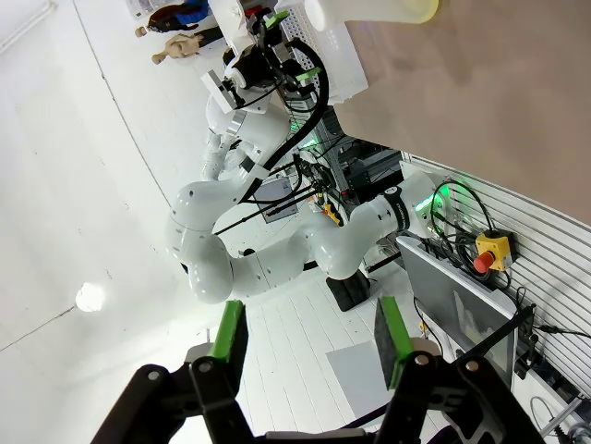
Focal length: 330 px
1. how much further is the point at (x=93, y=104) than the point at (x=472, y=214) from the cam
a) 4.9 feet b) 2.7 feet c) 8.8 feet d) 15.8 feet
c)
2. How far away does the point at (x=135, y=265) sit from the point where this was shot?
a) 6.6 feet b) 14.4 feet c) 31.5 feet
b)
3. Camera distance of the point at (x=142, y=390)?
a) 0.2 feet b) 0.1 feet c) 0.3 feet d) 0.5 feet
c)
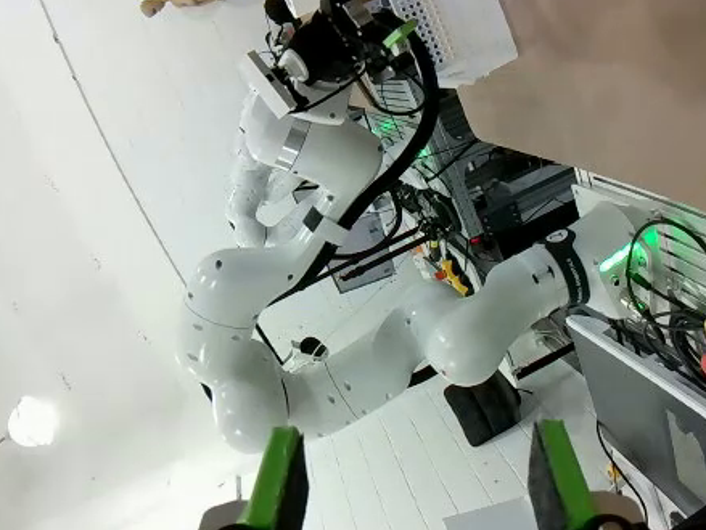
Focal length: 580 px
4. how much further is the point at (x=166, y=347) than the point at (x=52, y=110) from the cam
a) 0.8 feet b) 0.5 feet c) 2.6 feet d) 1.5 feet
c)
5. How far away does the point at (x=180, y=397) sit from the point where this was shot?
a) 15.6 feet b) 7.7 feet
a)
6. Camera distance of the point at (x=164, y=180)?
a) 13.7 feet b) 6.2 feet
a)
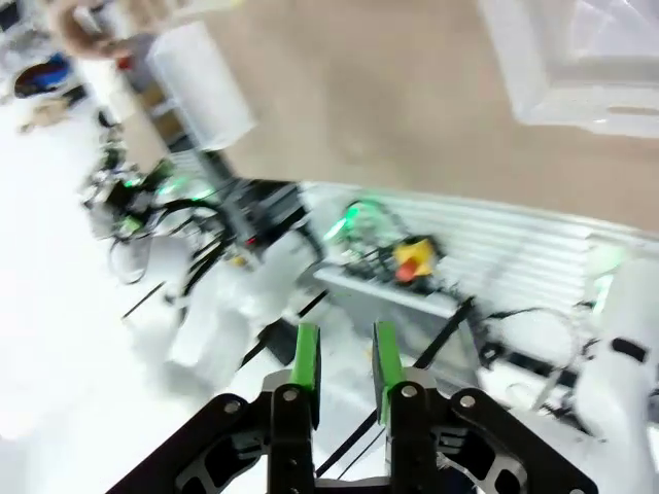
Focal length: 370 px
7. how much further is the point at (x=204, y=164) than the point at (x=274, y=255) from the cam
a) 0.6 feet b) 2.8 feet c) 1.3 feet d) 5.8 feet
b)
8. How far away does the point at (x=507, y=223) sit from the point where this was shot?
a) 1.3 feet b) 0.5 feet c) 2.1 feet d) 0.8 feet
c)
9. Camera distance of the point at (x=103, y=428)?
a) 11.1 feet b) 4.2 feet c) 6.8 feet d) 18.2 feet
a)
